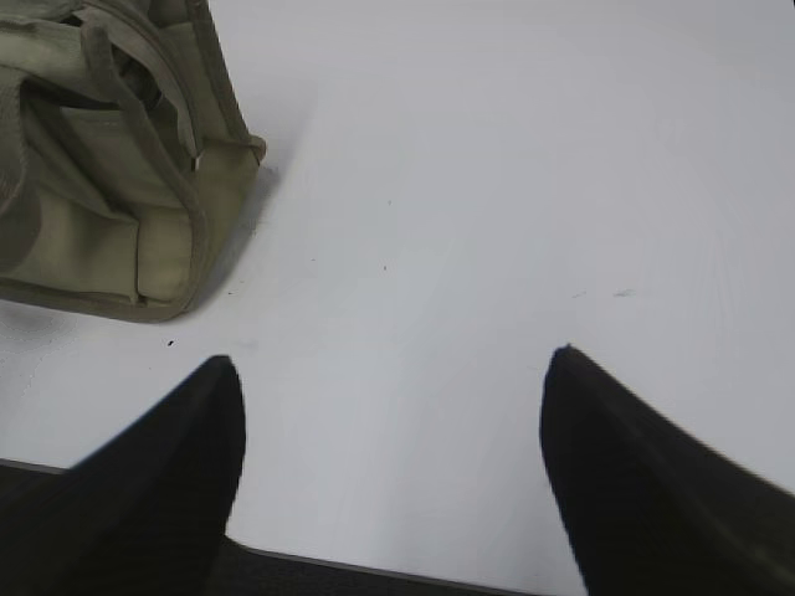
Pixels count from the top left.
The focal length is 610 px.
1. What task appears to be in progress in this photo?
The specific task is not clear, as the gripper is above a mostly empty white table and is not holding anything.
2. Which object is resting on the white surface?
An olive-green fabric item that resembles a bag is resting on the white surface.
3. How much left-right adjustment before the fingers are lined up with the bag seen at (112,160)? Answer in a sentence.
The arm's lateral step to align the jaws with the bag seen at (112,160) is 142mm left.
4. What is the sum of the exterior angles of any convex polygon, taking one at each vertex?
The exterior angles of any convex polygon, taken one at each vertex, sum to 360 degrees.
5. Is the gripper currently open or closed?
The gripper is open, with a wide gap between its two dark fingers.
